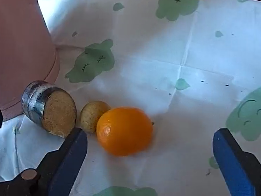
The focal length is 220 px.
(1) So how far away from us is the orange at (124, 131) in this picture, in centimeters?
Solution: I'd estimate 14.0 centimeters.
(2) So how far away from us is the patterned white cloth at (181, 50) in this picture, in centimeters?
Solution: Estimated at 21.2 centimeters.
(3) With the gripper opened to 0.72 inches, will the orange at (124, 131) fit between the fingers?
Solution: no
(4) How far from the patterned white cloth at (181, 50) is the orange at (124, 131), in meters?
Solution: Approximately 0.107 meters.
